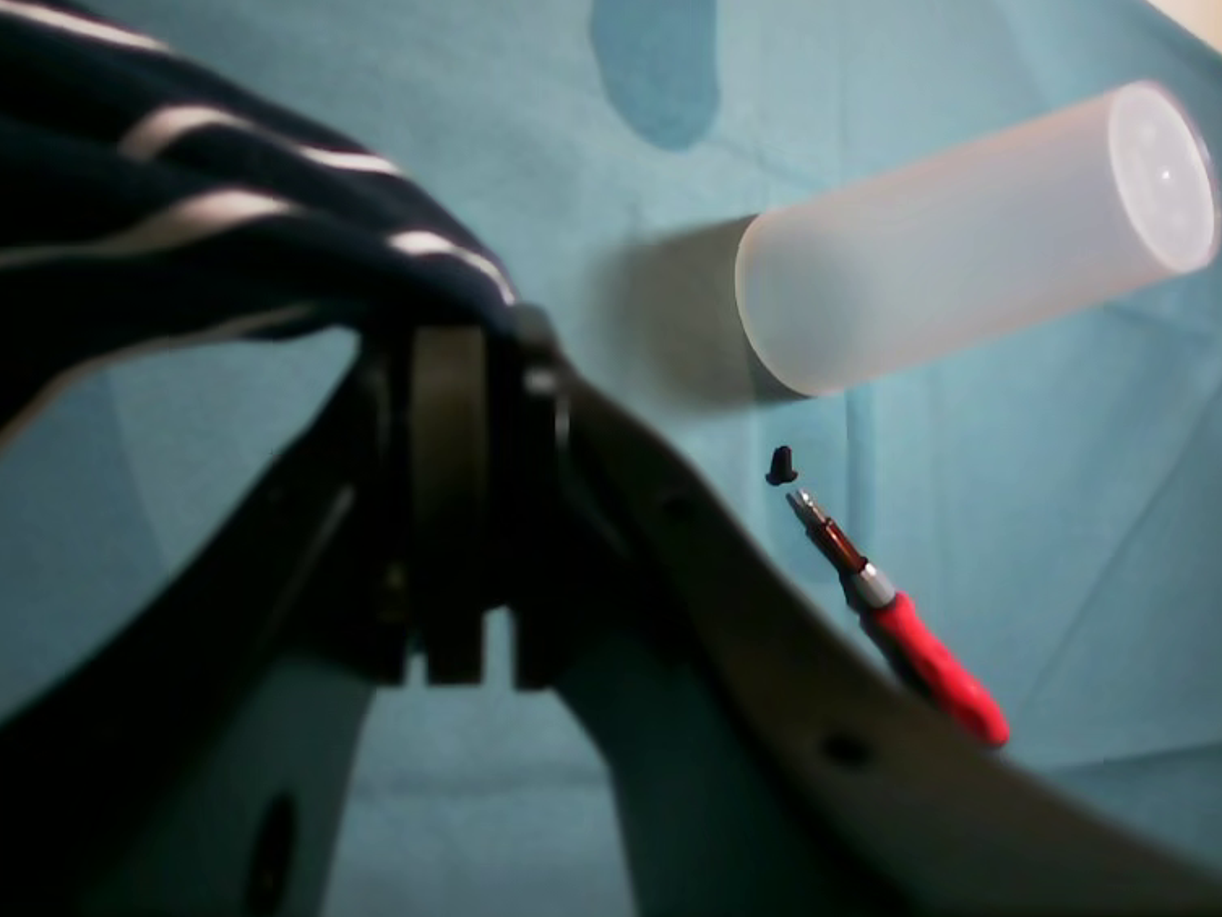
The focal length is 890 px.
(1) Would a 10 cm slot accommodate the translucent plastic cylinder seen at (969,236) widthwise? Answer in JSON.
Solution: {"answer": true}
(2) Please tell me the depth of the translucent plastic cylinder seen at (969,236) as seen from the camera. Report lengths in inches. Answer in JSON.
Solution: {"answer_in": 11.2}
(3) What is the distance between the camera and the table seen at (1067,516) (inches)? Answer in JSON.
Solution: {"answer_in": 18.5}
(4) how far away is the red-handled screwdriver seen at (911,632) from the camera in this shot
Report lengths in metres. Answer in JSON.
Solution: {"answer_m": 0.370}
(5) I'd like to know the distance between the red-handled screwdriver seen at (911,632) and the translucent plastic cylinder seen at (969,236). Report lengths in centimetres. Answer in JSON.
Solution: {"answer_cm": 17.2}
